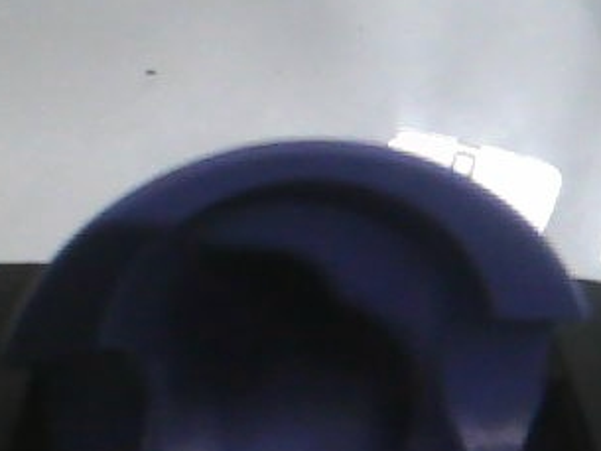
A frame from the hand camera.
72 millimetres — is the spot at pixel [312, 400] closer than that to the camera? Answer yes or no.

No.

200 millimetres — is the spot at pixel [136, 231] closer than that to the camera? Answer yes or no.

Yes.

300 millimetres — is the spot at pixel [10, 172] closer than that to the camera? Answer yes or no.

Yes.

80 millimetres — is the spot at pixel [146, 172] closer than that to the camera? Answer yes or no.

No.

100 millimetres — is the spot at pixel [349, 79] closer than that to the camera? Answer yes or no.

No.

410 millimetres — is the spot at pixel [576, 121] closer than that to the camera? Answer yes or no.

Yes.

